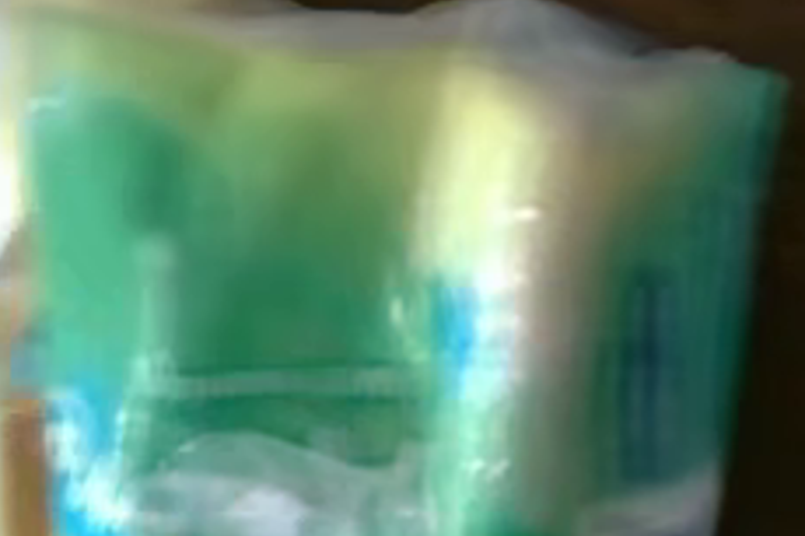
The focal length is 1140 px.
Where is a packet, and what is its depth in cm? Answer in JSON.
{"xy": [397, 222], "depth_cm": 7.3}
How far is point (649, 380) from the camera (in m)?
0.074
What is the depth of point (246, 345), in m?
0.076
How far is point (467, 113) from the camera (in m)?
0.070
